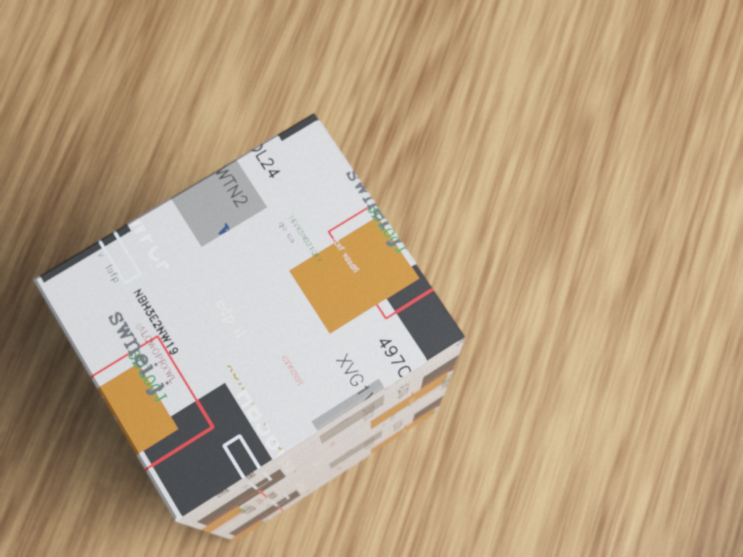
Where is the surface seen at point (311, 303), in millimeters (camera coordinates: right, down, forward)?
(-14, 6, 284)

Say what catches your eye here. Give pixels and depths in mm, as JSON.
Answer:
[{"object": "box", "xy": [257, 332], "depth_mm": 283}]

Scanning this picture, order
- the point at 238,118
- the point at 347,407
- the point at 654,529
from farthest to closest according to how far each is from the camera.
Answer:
the point at 238,118
the point at 654,529
the point at 347,407

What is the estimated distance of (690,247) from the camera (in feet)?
1.374

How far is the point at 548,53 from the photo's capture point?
438mm

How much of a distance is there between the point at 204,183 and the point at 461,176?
15.3 centimetres

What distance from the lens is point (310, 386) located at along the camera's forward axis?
11.00 inches

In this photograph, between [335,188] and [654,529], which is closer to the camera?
[335,188]

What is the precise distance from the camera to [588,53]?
43.8 cm

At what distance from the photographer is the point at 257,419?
27.7 cm

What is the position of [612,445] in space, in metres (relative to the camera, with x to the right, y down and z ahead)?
(0.081, 0.057, 0.401)

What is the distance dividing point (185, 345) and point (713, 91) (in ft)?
0.796

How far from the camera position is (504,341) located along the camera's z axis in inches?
16.16

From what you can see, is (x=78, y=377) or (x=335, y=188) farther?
(x=78, y=377)

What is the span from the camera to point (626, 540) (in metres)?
0.393

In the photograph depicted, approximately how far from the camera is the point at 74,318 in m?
0.284

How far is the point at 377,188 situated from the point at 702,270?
4.65 inches

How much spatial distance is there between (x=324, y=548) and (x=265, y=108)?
0.158m
